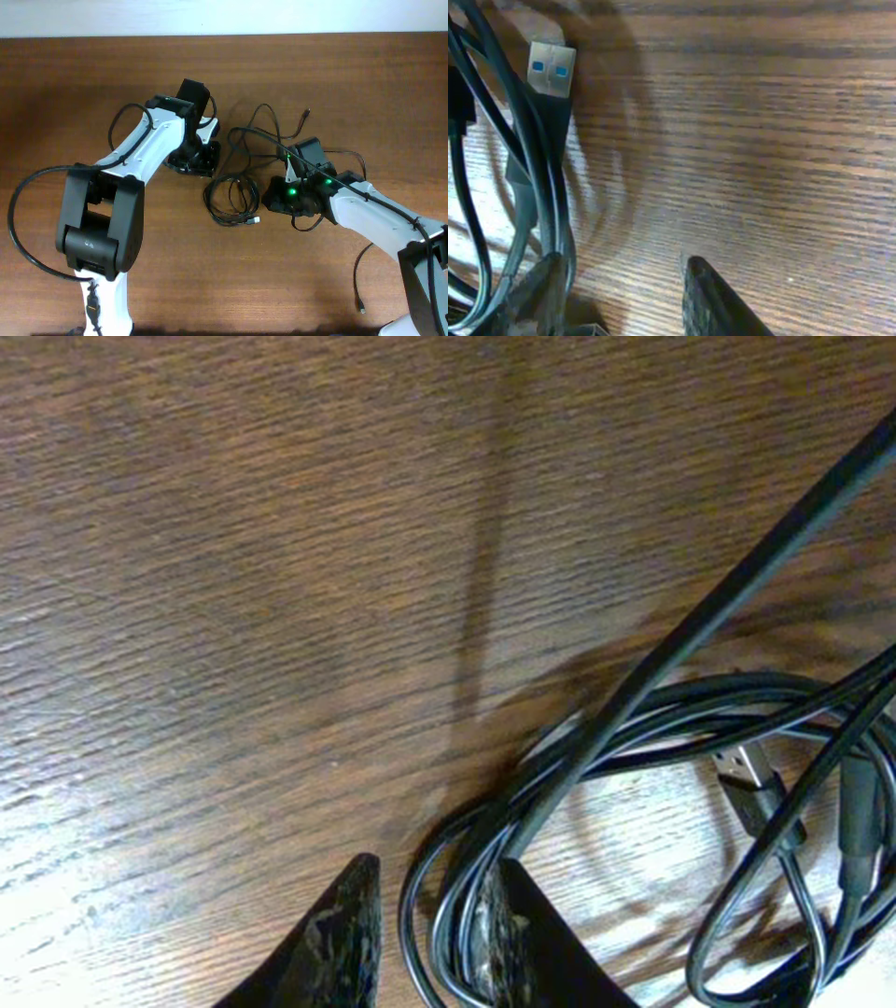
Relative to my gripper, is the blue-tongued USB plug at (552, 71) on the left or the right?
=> left
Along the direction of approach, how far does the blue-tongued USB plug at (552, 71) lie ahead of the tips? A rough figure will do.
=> 4 centimetres
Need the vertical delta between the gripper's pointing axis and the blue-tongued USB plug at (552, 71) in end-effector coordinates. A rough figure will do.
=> 3 centimetres up
